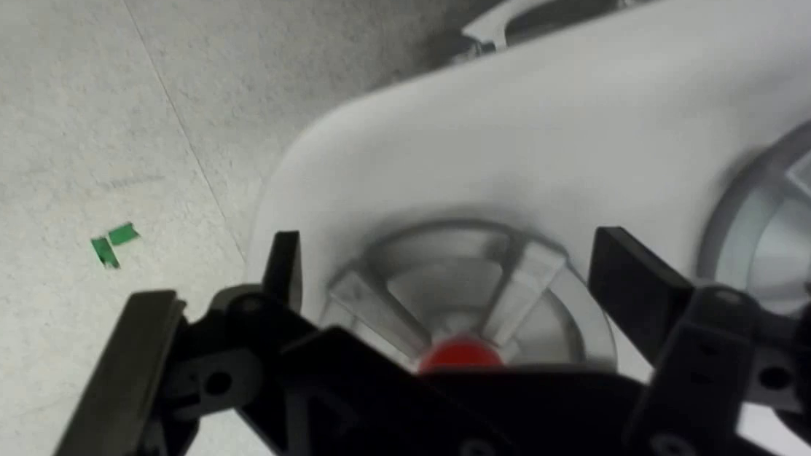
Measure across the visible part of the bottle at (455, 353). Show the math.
Actual size ≈ 2.8 cm
Edge pixels: (427, 355), (495, 351)
Size in pixels = √((495 - 427)² + (355 - 351)²) = 68 px
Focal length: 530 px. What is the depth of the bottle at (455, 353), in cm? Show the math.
Depth = focal length · actual size / size in pixels = 530 · 2.8 / 68 = 21.8 cm
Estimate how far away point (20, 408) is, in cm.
85.2
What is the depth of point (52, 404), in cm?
84.3
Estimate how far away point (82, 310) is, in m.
0.797
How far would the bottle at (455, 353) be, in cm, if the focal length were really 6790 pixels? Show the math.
Depth = focal length · actual size / size in pixels = 6790 · 2.8 / 68 = 279.6 cm
